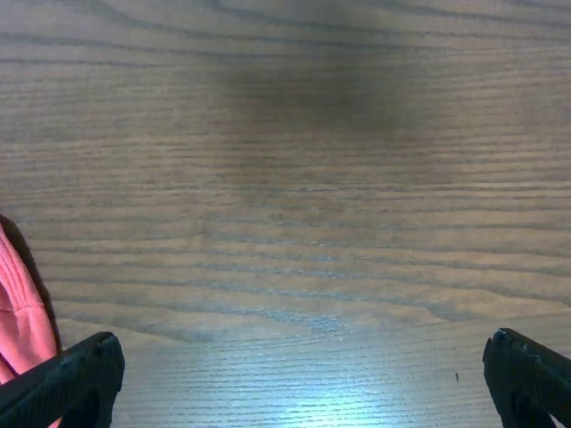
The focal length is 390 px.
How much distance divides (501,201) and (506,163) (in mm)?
27

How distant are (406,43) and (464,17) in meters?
0.05

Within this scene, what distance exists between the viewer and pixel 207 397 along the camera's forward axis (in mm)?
254

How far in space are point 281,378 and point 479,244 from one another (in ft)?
0.53

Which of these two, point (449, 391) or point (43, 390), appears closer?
point (43, 390)

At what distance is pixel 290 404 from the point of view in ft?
0.82

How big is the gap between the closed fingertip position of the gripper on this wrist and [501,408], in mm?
48

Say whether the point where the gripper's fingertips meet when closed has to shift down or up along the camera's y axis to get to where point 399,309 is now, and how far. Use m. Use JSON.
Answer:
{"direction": "down", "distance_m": 0.030}

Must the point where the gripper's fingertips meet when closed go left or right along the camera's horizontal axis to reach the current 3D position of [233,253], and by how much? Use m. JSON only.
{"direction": "left", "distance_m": 0.038}

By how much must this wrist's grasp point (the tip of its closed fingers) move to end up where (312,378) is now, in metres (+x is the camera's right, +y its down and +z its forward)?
(0.014, 0.074, 0.157)

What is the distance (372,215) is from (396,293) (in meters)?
0.05

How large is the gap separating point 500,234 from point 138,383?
261mm

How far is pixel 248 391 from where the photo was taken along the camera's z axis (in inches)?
9.98

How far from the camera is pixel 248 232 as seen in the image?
0.26 meters

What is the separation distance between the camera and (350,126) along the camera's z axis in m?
0.27

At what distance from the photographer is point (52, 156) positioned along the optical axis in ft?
0.90

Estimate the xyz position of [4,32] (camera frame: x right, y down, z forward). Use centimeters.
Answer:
(-19.9, -12.9, 28.2)

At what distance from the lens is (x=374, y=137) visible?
0.868 feet

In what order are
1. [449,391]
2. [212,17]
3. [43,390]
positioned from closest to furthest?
[43,390] < [449,391] < [212,17]

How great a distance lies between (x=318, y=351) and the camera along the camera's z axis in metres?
0.25

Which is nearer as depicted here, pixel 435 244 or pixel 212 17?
pixel 435 244

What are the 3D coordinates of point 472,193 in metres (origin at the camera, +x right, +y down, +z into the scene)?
(0.129, -0.014, 0.258)

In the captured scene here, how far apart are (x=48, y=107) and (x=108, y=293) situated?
0.14 meters

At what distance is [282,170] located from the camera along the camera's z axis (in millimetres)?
265

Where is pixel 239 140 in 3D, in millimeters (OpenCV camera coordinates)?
(-31, -50, 268)

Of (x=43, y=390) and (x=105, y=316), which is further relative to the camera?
(x=105, y=316)

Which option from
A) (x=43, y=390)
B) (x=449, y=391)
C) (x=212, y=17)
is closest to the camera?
(x=43, y=390)
